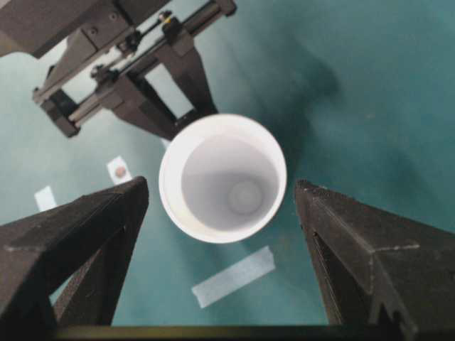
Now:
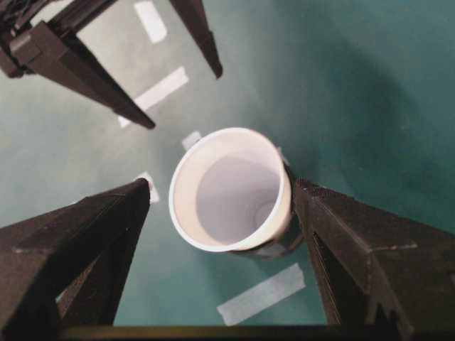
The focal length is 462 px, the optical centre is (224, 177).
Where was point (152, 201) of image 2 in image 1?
hidden
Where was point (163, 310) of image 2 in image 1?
[139, 292]
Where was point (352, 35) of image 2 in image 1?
[322, 25]
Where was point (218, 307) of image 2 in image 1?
[193, 289]
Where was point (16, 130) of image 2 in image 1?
out of view
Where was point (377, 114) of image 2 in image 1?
[344, 104]
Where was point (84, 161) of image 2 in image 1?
[56, 145]
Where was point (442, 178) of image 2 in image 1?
[404, 166]
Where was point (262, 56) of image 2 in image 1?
[235, 43]
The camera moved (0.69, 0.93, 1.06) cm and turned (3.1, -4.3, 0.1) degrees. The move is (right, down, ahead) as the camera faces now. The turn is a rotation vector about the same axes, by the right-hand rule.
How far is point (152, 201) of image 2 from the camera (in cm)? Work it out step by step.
Match in image 1: hidden, so can't triangulate
Estimated depth ≈ 40.7 cm
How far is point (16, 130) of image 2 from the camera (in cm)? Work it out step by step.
Match in image 1: out of view, so can't triangulate
Estimated depth ≈ 48.8 cm
